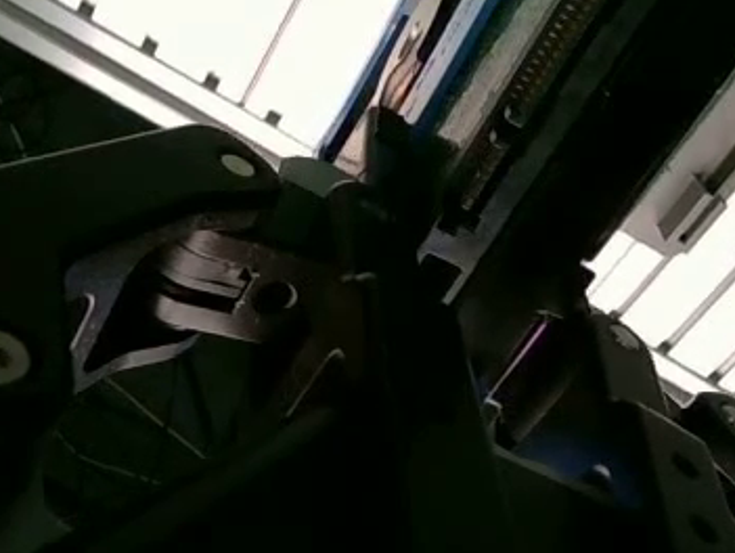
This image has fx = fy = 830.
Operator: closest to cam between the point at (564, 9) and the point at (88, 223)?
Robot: point at (88, 223)
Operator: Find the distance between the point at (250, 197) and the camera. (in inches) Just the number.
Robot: 4.3
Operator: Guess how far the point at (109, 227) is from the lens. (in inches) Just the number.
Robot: 3.6
